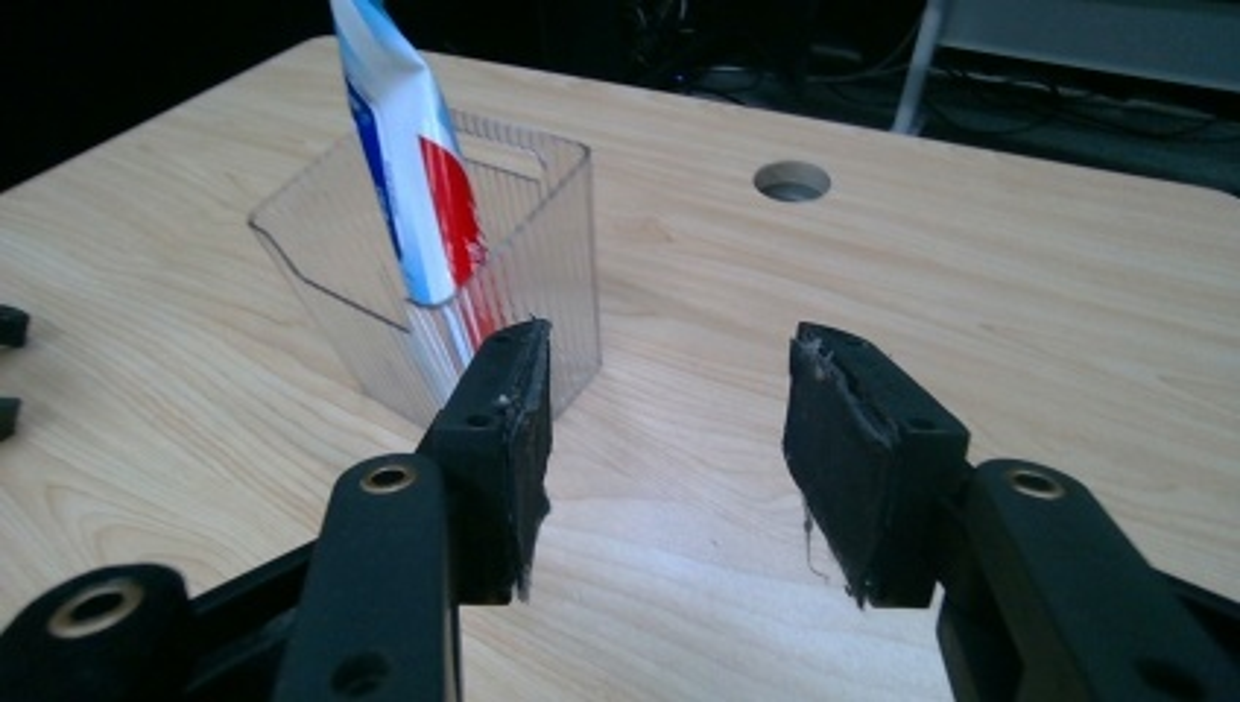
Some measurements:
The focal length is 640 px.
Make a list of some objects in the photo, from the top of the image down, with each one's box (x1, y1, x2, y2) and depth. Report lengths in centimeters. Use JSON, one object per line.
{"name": "toothpaste tube", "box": [330, 0, 485, 304], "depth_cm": 25.1}
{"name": "clear plastic container", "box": [252, 111, 602, 427], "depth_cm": 27.3}

